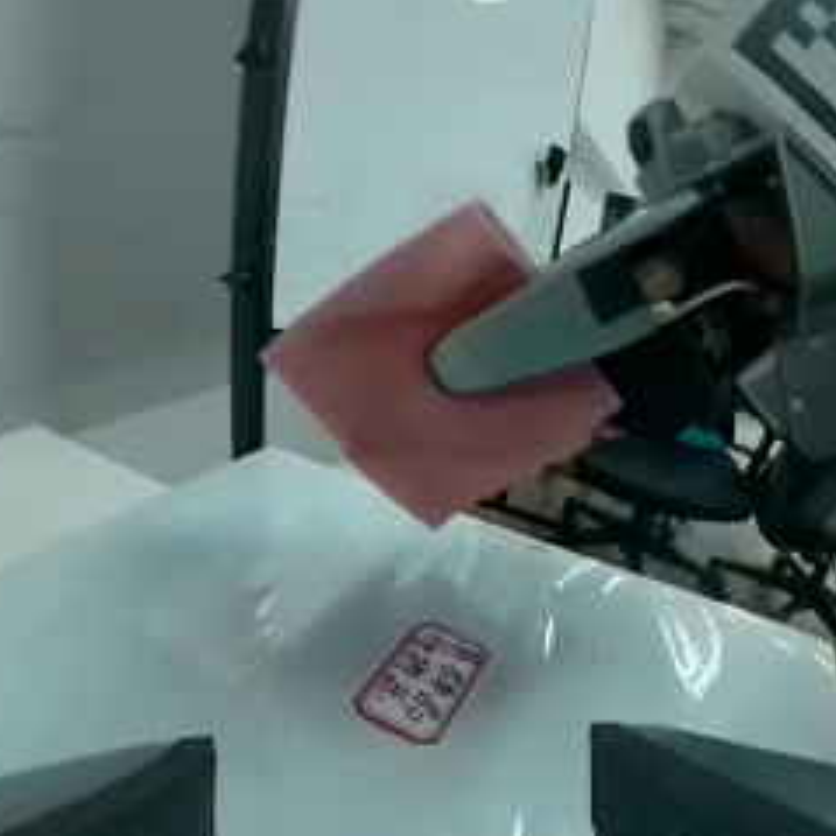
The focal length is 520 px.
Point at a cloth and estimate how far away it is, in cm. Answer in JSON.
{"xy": [404, 355], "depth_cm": 18.9}
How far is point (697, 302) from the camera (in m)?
0.146
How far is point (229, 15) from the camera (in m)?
0.604
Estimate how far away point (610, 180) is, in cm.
296.5
